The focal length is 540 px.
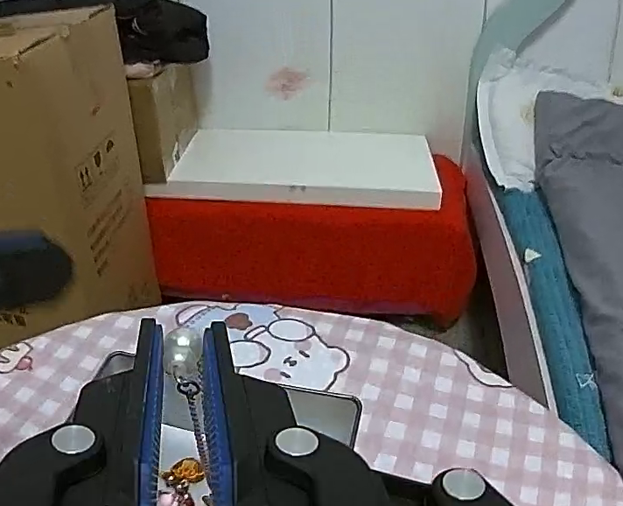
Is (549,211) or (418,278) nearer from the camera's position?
(549,211)

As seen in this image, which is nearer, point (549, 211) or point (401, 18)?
point (549, 211)

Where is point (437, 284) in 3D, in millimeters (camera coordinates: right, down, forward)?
(302, 75, 1264)

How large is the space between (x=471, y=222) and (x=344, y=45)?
0.541 metres

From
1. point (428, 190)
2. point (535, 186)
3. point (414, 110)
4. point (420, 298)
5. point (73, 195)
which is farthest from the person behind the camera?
point (414, 110)

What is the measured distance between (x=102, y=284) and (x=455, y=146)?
39.05 inches

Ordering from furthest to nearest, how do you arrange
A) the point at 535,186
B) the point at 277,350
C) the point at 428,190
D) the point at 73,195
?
the point at 428,190
the point at 535,186
the point at 73,195
the point at 277,350

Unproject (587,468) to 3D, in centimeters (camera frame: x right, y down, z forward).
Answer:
(19.0, 14.2, 30.6)

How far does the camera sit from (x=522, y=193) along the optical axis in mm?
1103

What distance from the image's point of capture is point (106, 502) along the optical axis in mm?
67

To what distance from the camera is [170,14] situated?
1.069m

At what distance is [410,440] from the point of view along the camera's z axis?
1.079 feet

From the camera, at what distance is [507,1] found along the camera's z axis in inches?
47.02

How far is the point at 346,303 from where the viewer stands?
1.312 metres

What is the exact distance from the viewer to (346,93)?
138.4 cm

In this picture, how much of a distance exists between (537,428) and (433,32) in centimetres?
115.2

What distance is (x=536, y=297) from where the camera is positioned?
0.885 metres

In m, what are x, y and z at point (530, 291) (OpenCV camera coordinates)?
(0.392, 0.072, 0.907)

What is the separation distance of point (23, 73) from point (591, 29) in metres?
1.327

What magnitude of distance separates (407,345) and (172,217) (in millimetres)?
910

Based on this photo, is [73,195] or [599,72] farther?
[599,72]

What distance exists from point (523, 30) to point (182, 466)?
1.295 m

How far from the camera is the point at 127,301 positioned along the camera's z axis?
1.090 metres
